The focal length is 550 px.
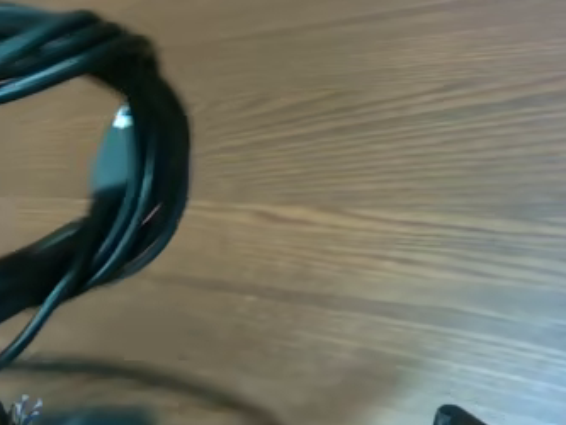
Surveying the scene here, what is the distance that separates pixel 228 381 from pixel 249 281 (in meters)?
0.082

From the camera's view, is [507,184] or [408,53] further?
[408,53]

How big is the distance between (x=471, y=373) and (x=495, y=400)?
0.067 ft

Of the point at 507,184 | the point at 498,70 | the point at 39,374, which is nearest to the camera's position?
the point at 507,184

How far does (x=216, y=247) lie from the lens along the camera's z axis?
1.567 feet

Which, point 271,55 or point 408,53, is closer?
point 408,53

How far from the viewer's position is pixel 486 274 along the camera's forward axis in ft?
1.242

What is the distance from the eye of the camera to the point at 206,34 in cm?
63.3

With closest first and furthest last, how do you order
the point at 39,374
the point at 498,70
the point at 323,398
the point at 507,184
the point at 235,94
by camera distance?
the point at 323,398, the point at 507,184, the point at 498,70, the point at 39,374, the point at 235,94

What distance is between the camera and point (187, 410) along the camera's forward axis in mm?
413

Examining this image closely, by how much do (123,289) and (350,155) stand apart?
0.237 metres

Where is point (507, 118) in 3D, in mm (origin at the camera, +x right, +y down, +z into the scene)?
(165, -70, 429)

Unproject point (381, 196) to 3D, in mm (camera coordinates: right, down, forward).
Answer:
(75, -12, 439)

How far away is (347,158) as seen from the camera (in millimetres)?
469

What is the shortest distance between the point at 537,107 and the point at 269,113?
22.7 centimetres

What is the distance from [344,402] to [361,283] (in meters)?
0.086

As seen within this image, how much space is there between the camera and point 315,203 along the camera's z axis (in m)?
0.459

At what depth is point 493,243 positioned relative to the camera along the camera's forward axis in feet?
1.269

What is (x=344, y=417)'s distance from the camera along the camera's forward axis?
36.7 centimetres

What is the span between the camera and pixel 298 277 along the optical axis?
432 millimetres

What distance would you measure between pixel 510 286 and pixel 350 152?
0.168m

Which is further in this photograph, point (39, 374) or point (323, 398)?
point (39, 374)

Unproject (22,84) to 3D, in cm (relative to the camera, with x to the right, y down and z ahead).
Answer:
(-6.4, -3.2, 13.1)
